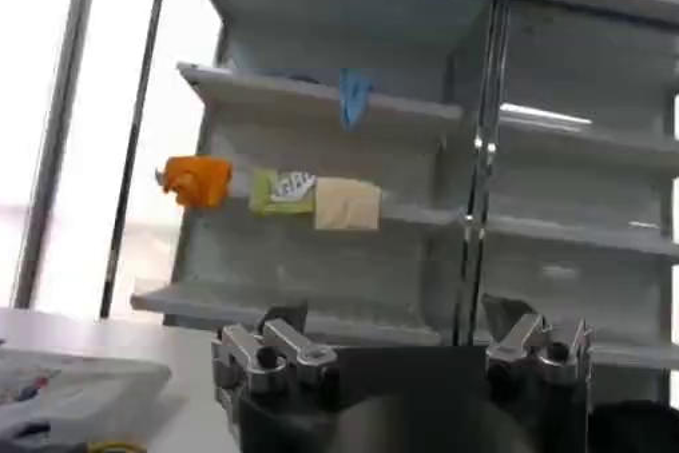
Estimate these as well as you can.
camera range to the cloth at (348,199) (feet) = 4
